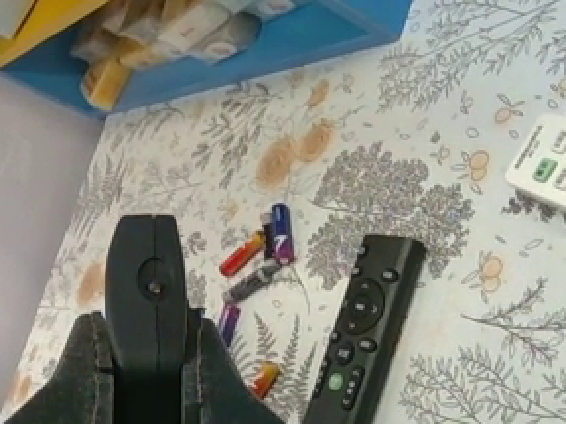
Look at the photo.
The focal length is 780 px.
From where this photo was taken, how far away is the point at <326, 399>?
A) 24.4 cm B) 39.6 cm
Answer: B) 39.6 cm
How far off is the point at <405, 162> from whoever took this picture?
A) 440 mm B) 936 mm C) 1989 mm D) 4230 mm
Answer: A) 440 mm
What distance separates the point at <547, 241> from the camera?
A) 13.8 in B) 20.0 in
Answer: A) 13.8 in
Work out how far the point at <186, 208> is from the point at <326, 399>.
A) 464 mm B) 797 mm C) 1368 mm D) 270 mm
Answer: D) 270 mm
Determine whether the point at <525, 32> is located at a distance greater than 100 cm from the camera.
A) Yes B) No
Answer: B) No
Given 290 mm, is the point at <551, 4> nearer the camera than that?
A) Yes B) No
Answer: B) No
